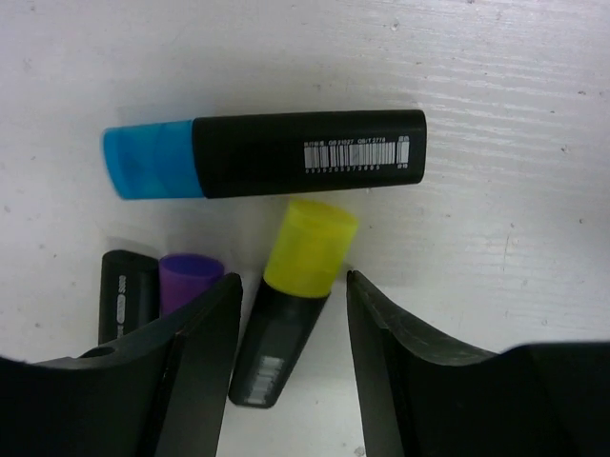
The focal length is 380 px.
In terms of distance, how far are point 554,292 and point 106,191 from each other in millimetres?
177

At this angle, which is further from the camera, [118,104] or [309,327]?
[309,327]

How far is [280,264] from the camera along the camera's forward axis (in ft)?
0.454

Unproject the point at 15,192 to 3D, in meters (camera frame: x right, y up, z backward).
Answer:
(-0.117, 0.015, -0.150)

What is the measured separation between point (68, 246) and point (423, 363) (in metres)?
0.156

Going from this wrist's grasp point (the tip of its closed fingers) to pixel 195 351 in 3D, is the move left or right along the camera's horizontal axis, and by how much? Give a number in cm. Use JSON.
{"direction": "left", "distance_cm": 2.0}

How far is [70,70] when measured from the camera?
0.413 feet

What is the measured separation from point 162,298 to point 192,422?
77 millimetres

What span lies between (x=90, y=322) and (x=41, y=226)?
0.051m

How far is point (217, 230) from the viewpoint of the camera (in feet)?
0.483

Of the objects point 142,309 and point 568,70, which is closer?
point 568,70

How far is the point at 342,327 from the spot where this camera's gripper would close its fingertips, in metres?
0.032

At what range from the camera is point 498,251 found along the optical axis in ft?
0.452

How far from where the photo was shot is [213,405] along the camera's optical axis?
0.102 meters

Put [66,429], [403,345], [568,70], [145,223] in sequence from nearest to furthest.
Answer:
[66,429], [403,345], [568,70], [145,223]

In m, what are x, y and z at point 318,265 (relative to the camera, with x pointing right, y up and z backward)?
(0.004, -0.012, -0.135)

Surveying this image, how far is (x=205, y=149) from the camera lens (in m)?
0.117

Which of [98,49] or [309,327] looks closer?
[98,49]

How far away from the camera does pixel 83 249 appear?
15.8 centimetres

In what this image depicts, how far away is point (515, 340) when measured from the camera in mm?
154

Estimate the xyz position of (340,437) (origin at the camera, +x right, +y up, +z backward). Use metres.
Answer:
(0.017, -0.106, -0.193)

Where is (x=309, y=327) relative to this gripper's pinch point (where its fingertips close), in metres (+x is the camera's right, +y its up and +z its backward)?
(0.006, -0.020, -0.003)

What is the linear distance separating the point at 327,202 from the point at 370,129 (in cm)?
3.3

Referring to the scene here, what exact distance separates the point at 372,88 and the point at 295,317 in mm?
86

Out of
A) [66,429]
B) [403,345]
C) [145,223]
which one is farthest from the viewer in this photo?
[145,223]

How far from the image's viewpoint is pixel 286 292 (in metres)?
0.140

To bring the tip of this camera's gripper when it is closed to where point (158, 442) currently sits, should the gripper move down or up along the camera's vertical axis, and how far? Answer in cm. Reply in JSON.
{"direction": "down", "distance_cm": 1.9}
